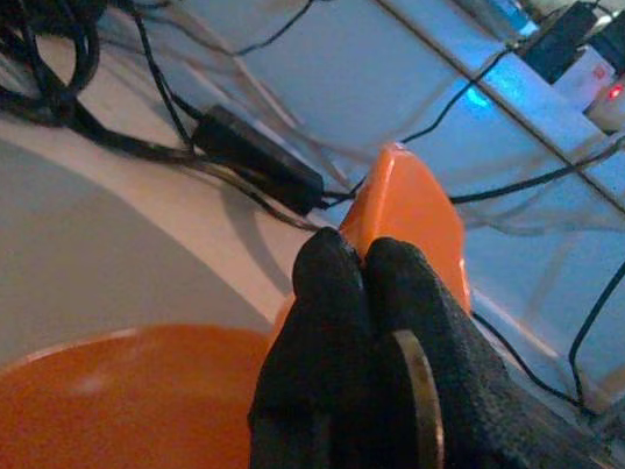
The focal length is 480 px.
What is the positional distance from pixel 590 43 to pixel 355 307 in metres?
0.486

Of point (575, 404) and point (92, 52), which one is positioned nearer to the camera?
point (92, 52)

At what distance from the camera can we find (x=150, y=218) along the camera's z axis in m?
0.285

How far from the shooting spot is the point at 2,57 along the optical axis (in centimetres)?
30.2

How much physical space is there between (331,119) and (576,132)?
0.746 ft

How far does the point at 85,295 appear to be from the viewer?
0.213 metres

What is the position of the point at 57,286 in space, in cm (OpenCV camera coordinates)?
(-11.0, 2.3, 20.7)

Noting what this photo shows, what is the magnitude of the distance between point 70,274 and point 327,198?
0.930ft

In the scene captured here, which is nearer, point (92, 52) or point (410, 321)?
point (410, 321)

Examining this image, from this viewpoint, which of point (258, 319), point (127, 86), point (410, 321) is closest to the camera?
point (410, 321)

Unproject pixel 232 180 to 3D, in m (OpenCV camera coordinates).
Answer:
(-0.065, -0.044, 0.389)

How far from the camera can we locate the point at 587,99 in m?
0.433

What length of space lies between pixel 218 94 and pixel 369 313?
0.427 meters

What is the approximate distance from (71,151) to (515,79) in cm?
36.3

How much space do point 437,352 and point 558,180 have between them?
1.465 feet

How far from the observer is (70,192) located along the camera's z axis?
25.6 centimetres

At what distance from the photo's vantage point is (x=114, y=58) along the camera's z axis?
0.405 meters

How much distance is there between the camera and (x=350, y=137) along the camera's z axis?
47.5 centimetres

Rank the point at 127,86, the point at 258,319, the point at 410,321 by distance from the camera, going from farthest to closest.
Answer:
the point at 127,86, the point at 258,319, the point at 410,321

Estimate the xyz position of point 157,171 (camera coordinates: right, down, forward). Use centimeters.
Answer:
(-10.7, -4.3, 32.8)

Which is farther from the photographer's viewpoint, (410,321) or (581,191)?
(581,191)

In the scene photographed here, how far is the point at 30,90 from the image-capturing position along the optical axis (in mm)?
298

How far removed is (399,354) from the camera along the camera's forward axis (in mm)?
63
